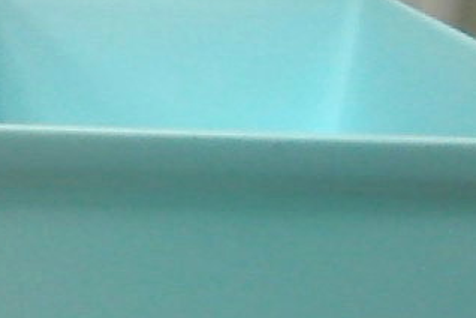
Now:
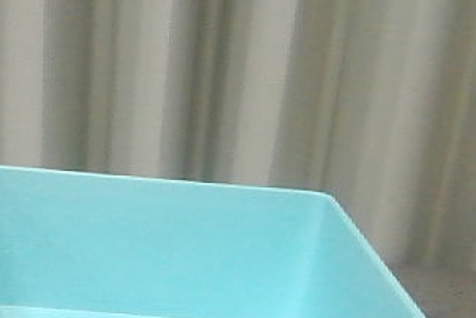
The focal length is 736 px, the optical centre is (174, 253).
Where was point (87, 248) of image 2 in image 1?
[103, 63]
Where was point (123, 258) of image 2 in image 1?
[142, 73]
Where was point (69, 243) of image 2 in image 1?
[83, 59]
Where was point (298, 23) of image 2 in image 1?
out of view
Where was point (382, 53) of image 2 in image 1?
out of view
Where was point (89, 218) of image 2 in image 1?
[102, 28]
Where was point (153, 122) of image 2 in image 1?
out of view
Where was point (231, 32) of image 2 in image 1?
out of view
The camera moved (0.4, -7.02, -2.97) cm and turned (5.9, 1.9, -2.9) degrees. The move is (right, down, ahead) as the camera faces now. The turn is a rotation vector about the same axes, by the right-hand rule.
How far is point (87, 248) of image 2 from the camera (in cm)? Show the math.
Same point in image 1: (103, 63)
Lens distortion: small
Corrected for the turn = (103, 63) rotated by (-5.9, -1.9, 2.9) degrees = (88, 138)
Shift in y = 138 − 248 = -110 px
Pixels from centre = 138 − 253 = -115 px
Depth = (focal length × move down − pixels from centre × move ahead) ÷ shift = (736 × (-7.02) − (-115) × (-2.97)) ÷ (-110) = (-5166.72 − 341.55) ÷ (-110) = -5508.27 ÷ (-110) = 50.1 cm
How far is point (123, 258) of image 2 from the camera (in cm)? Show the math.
Same point in image 1: (142, 73)
Lens distortion: small
Corrected for the turn = (142, 73) rotated by (-5.9, -1.9, 2.9) degrees = (125, 149)
Shift in y = 149 − 258 = -109 px
Pixels from centre = 149 − 253 = -104 px
Depth = (focal length × move down − pixels from centre × move ahead) ÷ shift = (736 × (-7.02) − (-104) × (-2.97)) ÷ (-109) = (-5166.72 − 308.88) ÷ (-109) = -5475.6 ÷ (-109) = 50.2 cm
